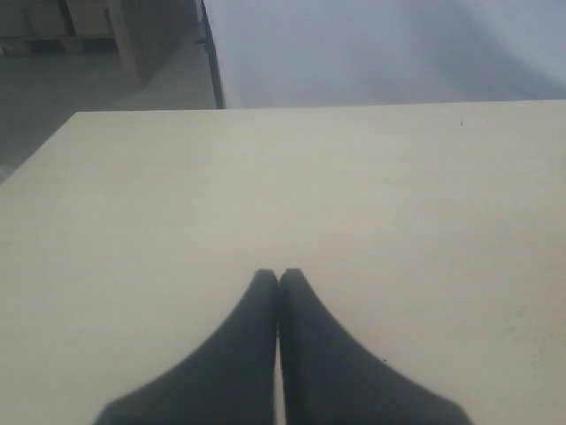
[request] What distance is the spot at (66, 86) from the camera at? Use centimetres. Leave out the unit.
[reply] 267.9
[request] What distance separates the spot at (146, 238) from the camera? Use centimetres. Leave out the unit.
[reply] 42.1
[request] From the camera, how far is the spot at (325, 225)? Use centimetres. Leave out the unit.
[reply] 42.2
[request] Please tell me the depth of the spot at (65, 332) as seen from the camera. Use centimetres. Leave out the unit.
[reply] 33.5
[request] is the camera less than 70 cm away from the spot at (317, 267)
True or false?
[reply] true
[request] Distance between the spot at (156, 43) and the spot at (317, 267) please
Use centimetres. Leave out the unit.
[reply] 285.0
